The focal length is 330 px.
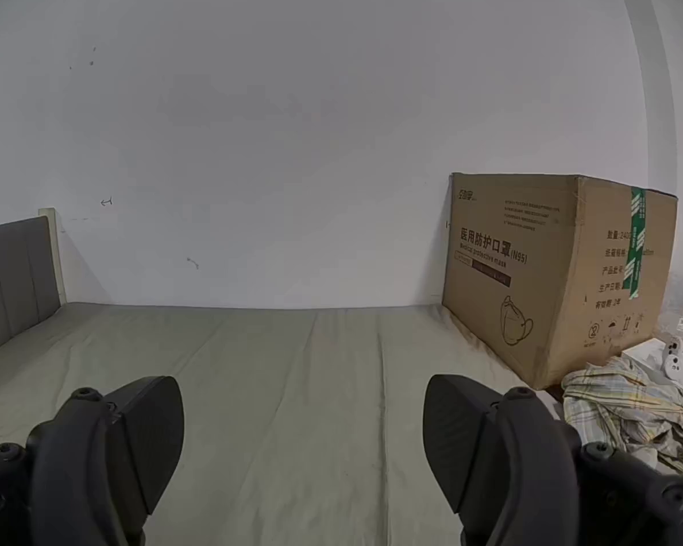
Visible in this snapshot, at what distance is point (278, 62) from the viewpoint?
91.4 centimetres

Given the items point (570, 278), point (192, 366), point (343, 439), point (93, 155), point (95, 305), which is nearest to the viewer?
point (343, 439)

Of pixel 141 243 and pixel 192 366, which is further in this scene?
pixel 141 243

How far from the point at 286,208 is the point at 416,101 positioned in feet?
1.948

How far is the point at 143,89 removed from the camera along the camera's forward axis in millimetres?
851

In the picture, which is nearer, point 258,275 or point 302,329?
point 302,329

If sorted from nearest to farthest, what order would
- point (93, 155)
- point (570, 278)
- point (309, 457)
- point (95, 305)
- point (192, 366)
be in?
point (309, 457) → point (570, 278) → point (192, 366) → point (93, 155) → point (95, 305)

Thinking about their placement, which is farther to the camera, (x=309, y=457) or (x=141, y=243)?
(x=141, y=243)

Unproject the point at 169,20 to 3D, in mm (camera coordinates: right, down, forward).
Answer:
(-581, -875, 791)

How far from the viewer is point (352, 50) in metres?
0.938

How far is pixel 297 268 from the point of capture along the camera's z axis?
3.658 feet

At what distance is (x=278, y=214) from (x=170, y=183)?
0.389 meters

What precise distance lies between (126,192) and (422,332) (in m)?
1.096

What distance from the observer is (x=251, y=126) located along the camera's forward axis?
962 millimetres

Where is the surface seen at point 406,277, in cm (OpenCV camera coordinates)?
(24.2, 1.9, 119.5)

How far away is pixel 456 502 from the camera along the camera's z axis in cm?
8.4

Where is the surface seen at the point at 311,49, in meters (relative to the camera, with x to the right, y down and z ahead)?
(-0.084, -0.744, 0.917)

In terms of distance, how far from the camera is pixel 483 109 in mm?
1063

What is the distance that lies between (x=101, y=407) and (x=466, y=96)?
1301 millimetres

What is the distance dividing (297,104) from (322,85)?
0.109 metres

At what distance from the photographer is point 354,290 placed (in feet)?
3.841

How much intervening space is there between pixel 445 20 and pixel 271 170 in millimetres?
878

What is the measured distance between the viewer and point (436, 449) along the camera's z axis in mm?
106
